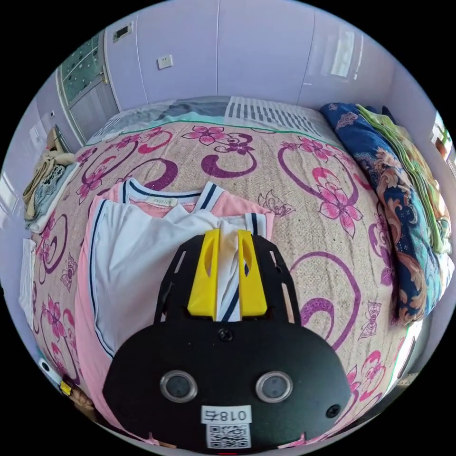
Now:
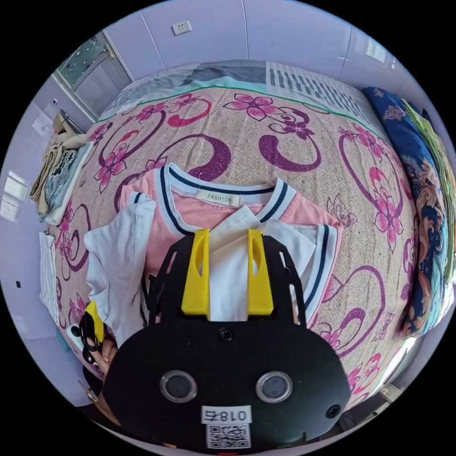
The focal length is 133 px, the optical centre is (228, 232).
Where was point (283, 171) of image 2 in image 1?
[217, 179]
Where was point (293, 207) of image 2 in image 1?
[220, 202]
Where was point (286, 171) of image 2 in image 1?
[221, 178]
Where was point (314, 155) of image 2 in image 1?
[249, 164]
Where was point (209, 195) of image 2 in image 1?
[155, 199]
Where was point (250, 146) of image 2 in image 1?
[194, 164]
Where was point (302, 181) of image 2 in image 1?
[234, 184]
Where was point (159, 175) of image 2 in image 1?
[122, 187]
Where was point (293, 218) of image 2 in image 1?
[221, 211]
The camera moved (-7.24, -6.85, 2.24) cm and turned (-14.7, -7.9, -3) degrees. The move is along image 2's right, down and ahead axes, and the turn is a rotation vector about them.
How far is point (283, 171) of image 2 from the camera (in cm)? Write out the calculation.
Same point in image 1: (217, 179)
Lens distortion: too large to triangulate
Depth by eye: about 20.1 cm
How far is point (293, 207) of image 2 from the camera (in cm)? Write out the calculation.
Same point in image 1: (220, 202)
Lens distortion: too large to triangulate
Depth by eye: about 17.7 cm
